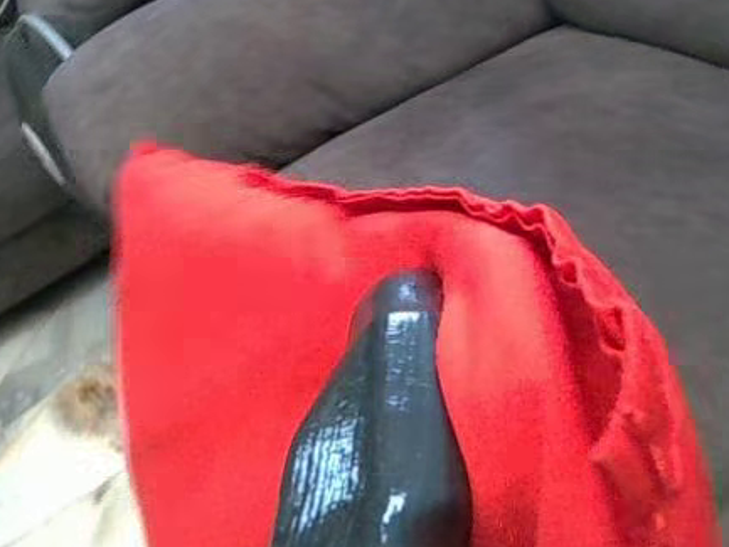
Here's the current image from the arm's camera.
When the spot at pixel (561, 398) and the spot at pixel (617, 113) are compared by camera distance, the farther is the spot at pixel (617, 113).
In terms of distance to the camera, between the spot at pixel (706, 364) and the spot at pixel (58, 113) the larger belongs to the spot at pixel (58, 113).
Seen from the camera, the spot at pixel (484, 539) lies at a depth of six centimetres.
Comparing the spot at pixel (596, 165) with the spot at pixel (521, 413), the object at greater depth is the spot at pixel (596, 165).
